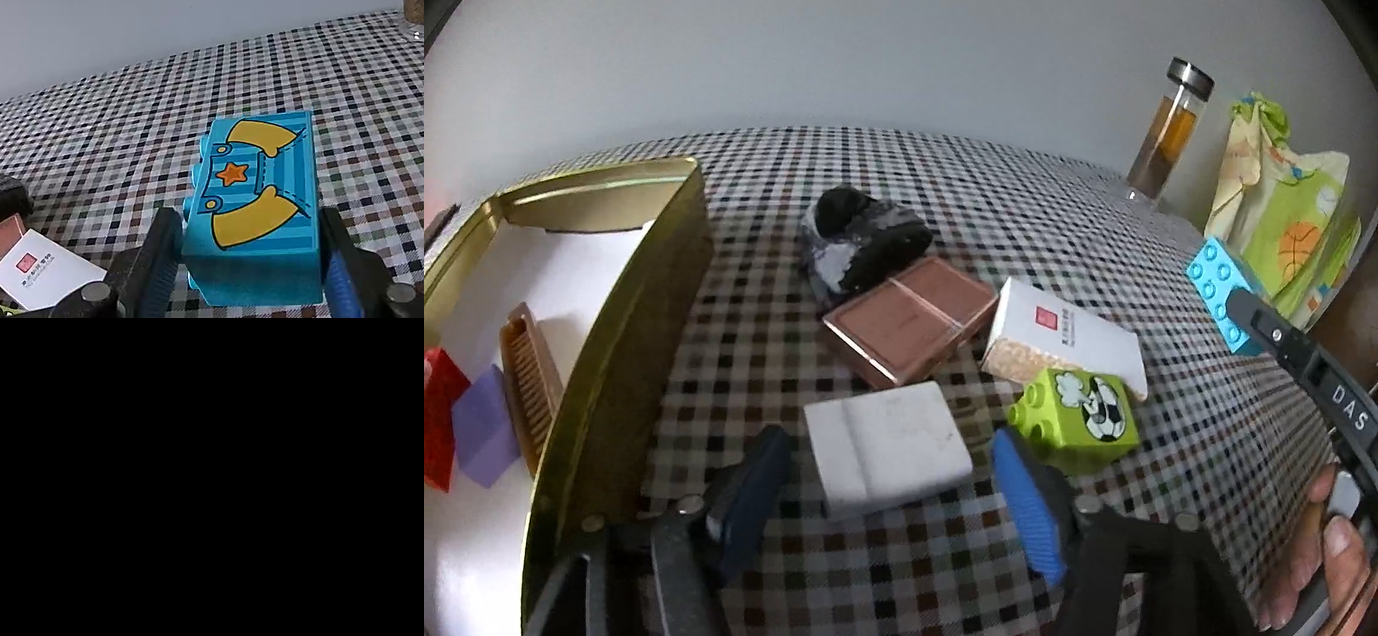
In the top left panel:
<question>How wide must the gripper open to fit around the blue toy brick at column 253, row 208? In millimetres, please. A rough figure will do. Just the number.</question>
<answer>38</answer>
